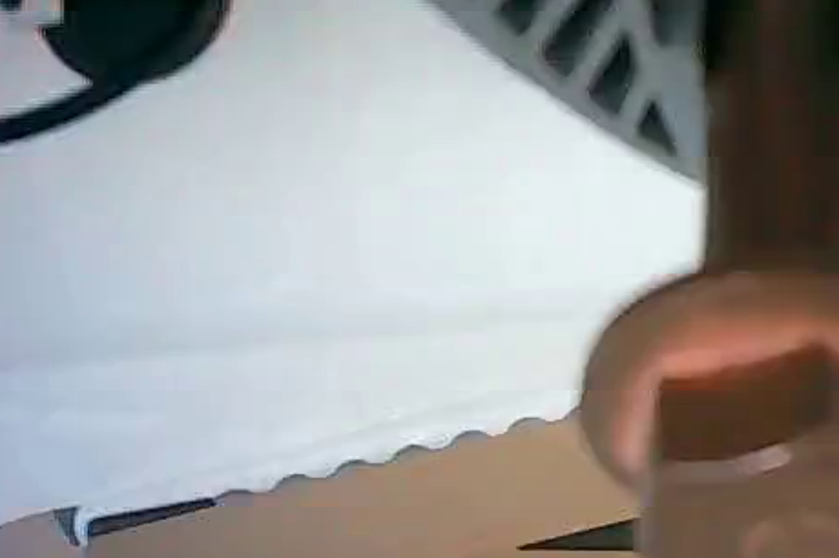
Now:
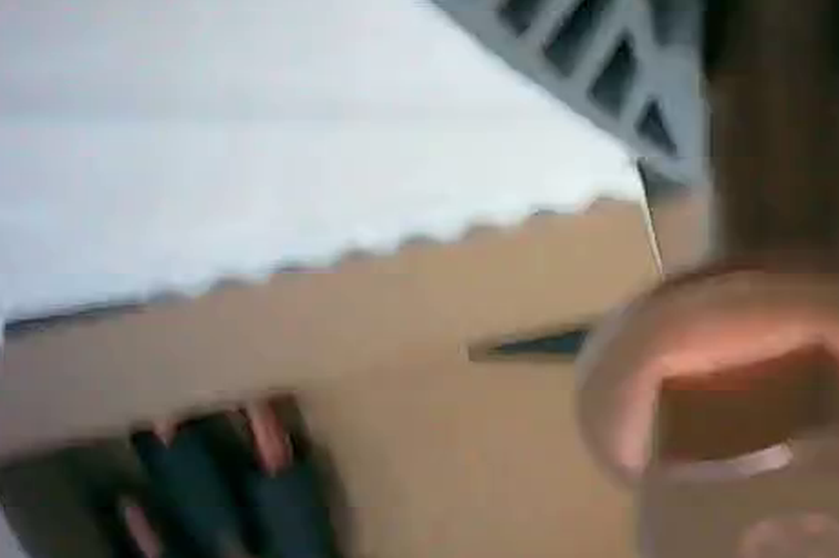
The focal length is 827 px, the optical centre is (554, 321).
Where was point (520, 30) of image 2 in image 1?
on the gripper
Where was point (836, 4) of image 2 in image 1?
on the gripper
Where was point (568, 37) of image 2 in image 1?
on the gripper
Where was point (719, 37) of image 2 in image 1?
on the gripper
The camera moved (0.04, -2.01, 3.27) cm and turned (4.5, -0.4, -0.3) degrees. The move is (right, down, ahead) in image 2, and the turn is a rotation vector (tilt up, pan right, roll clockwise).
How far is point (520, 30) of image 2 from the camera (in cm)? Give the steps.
Same point in image 1: it moves with the camera, so can't triangulate
Depth by eye ≈ 7.1 cm
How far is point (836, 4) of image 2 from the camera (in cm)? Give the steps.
Same point in image 1: it moves with the camera, so can't triangulate
Depth by eye ≈ 7.5 cm
